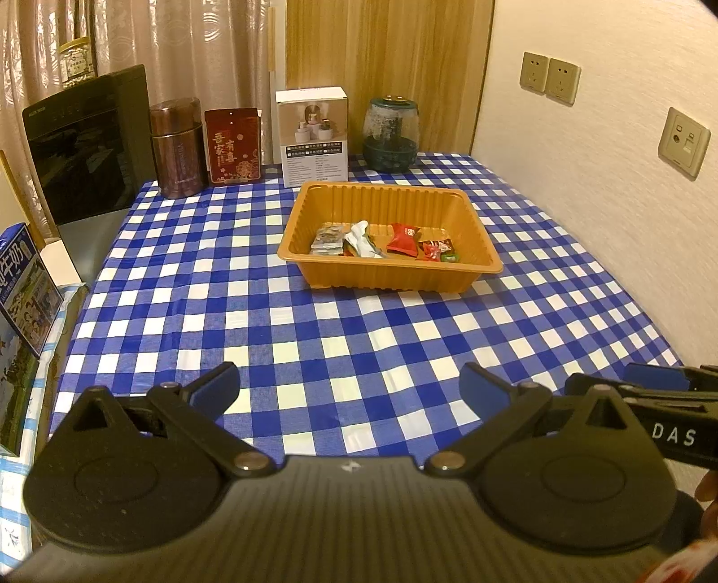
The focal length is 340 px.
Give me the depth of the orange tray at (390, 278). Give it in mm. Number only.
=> 416
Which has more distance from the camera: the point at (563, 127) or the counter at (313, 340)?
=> point at (563, 127)
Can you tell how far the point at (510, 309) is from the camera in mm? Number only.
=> 417
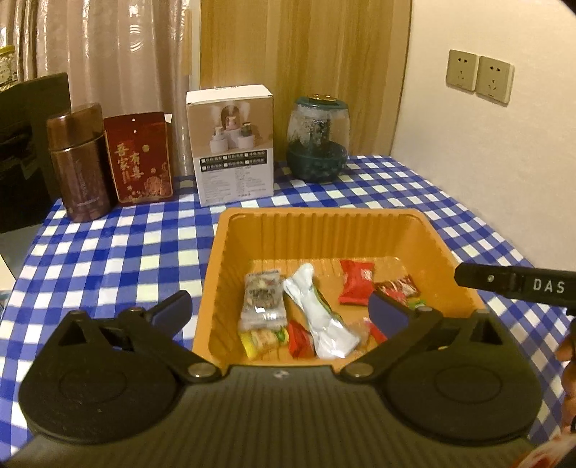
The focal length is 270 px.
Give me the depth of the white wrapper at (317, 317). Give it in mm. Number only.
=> 254
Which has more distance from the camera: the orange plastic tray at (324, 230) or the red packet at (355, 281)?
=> orange plastic tray
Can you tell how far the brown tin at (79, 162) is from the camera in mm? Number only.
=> 337
